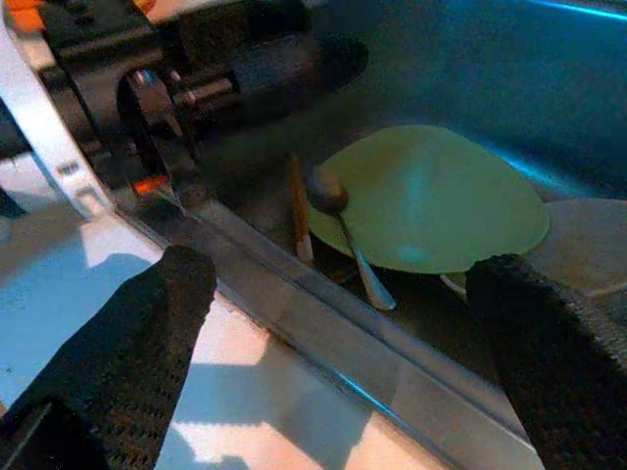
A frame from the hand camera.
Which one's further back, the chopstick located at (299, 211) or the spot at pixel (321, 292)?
The chopstick located at (299, 211)
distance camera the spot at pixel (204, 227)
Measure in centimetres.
16.9 centimetres
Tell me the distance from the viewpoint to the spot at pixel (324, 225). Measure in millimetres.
358 millimetres
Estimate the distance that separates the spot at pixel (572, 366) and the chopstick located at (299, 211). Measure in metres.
0.307 metres
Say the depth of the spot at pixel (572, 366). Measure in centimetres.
6.5 centimetres
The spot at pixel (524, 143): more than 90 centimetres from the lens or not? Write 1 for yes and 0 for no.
0
